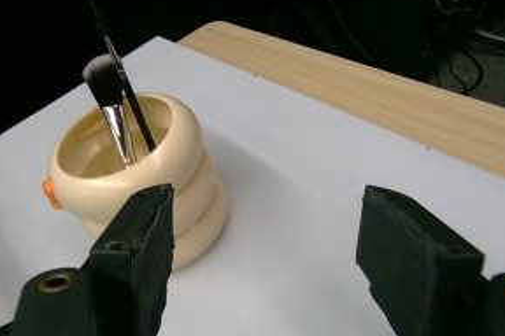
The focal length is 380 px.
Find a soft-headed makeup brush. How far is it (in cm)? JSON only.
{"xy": [99, 72], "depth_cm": 25.0}
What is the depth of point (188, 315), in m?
0.255
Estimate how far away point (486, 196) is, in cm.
26.0
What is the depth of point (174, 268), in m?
0.274
